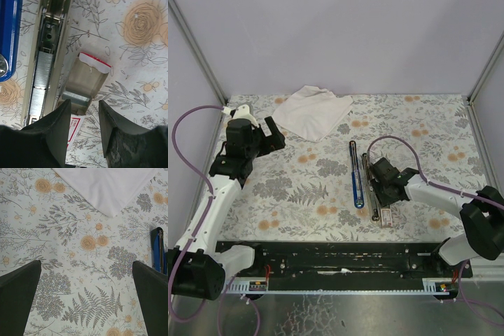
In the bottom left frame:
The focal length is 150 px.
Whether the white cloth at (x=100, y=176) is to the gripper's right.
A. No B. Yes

B. Yes

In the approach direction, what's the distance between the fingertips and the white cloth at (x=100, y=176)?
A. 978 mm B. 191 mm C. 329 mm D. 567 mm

C. 329 mm

